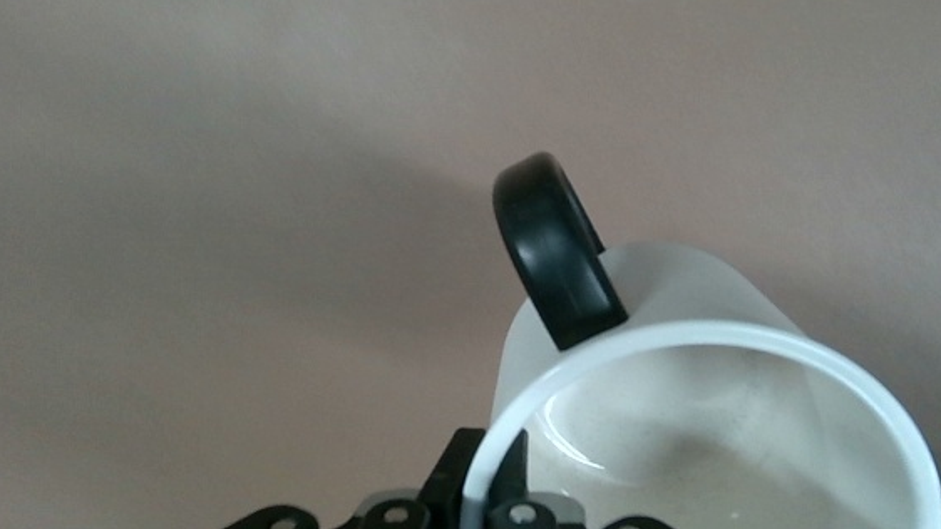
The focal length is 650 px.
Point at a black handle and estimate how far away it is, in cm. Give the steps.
Location: (555, 245)
Edges: (513, 165), (597, 333)
Apparent size = √((597 − 513)² + (333 − 165)²) = 188 px
True size ≈ 3.6 cm
Depth = focal length × true size ÷ apparent size = 650 × 3.6 ÷ 188 = 12.4 cm
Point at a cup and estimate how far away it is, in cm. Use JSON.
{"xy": [670, 399], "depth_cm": 19.5}
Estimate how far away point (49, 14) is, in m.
0.379
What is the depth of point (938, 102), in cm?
34.1
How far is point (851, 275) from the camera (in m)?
0.356
